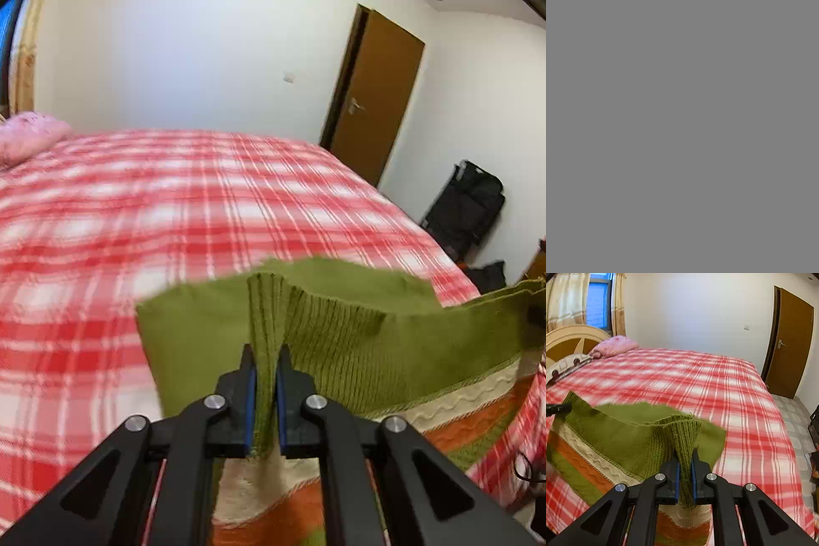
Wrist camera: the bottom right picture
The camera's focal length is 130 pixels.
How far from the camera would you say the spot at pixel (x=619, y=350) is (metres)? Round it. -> It's roughly 1.25 m from the lens.
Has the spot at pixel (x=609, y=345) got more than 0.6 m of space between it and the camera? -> yep
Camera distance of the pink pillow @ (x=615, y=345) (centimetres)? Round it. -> The depth is 126 cm.
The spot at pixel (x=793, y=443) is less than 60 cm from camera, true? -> nope
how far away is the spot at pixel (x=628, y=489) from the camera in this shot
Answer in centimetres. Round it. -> Approximately 6 cm.
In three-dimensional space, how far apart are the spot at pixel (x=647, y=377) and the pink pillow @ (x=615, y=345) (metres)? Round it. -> About 1.06 m.
